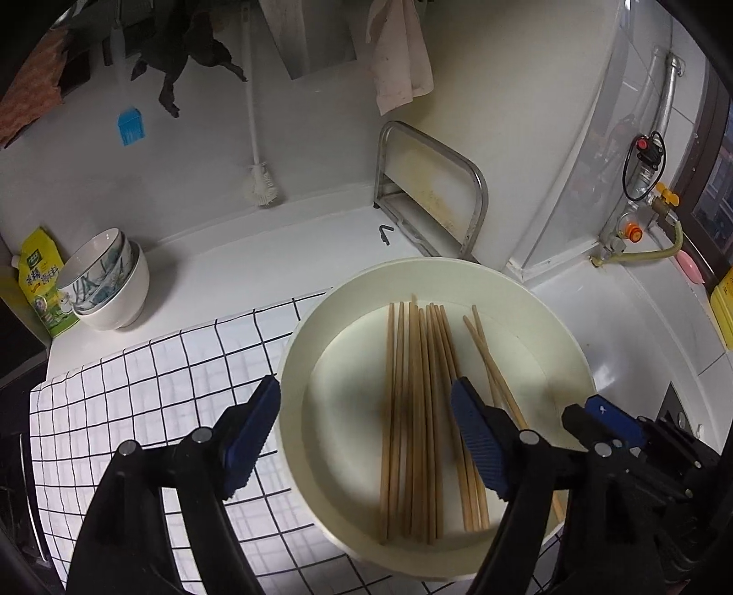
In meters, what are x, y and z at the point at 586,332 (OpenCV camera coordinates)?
(0.340, 0.039, 0.335)

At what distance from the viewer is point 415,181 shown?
35.7cm

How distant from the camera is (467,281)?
29.2 centimetres

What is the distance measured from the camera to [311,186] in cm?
40.5

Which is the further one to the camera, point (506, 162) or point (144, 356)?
point (144, 356)

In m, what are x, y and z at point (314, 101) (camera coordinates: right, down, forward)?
(-0.069, -0.274, 0.297)

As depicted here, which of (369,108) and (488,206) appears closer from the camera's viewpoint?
(488,206)

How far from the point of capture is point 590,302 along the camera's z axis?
0.375 m

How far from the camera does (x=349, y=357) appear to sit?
0.270 m

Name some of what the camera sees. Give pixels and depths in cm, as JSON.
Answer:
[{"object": "metal rack", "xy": [430, 188], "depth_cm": 33.7}, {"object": "checked mat", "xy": [137, 389], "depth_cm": 23.9}]

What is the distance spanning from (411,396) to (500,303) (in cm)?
14.6

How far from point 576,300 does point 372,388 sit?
37.6cm

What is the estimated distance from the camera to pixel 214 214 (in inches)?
14.12

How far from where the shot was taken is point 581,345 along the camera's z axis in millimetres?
319

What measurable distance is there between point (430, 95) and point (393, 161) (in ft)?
0.417

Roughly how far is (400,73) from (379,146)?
6.18 inches

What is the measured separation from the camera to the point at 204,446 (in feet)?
0.210

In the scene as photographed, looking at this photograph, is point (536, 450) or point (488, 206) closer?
point (536, 450)
